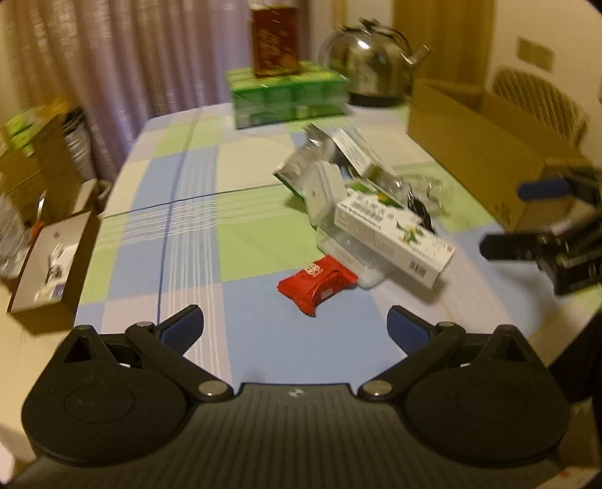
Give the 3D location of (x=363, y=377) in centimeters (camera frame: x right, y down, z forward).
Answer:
(5.6, 11.7, 21.2)

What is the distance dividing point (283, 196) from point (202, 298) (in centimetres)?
18.7

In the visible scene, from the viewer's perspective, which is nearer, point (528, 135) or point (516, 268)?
point (516, 268)

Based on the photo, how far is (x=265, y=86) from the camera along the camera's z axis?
520 millimetres

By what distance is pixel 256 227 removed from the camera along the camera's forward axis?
353 millimetres

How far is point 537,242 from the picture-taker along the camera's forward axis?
118 millimetres

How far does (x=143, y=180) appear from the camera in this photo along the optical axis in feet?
1.462

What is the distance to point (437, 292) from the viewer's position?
10.61 inches

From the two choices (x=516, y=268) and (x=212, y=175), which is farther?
(x=212, y=175)

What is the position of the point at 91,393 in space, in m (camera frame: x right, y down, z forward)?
(-0.050, 0.037, 0.047)

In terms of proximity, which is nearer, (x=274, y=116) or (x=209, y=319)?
(x=209, y=319)

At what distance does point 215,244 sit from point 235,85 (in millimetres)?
391

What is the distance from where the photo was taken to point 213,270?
0.303m

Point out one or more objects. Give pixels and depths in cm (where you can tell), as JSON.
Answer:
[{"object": "cardboard box", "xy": [484, 158], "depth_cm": 34.1}, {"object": "clear plastic tray", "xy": [349, 255]}, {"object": "checked tablecloth", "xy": [188, 211], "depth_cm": 38.0}, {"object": "long white carton", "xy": [391, 235], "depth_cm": 25.2}, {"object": "red packet", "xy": [318, 284], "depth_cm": 25.9}]

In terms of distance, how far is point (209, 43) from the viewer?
1.196 m

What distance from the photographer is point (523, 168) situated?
0.269 m

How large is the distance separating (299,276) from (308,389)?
209 mm

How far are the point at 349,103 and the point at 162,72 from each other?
1.122 metres
